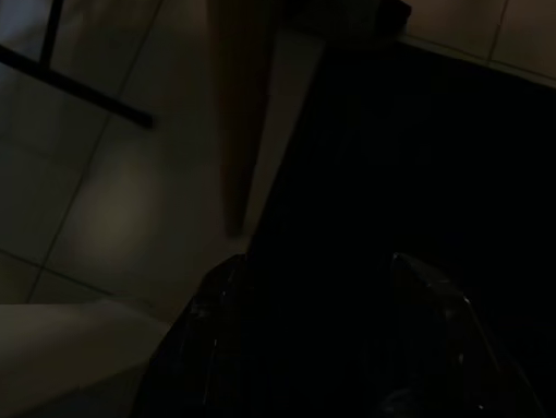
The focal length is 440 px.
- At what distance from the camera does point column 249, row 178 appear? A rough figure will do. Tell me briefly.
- Point column 249, row 178 sits about 20in away.
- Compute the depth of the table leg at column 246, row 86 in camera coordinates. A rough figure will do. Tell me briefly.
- Maybe 12in.
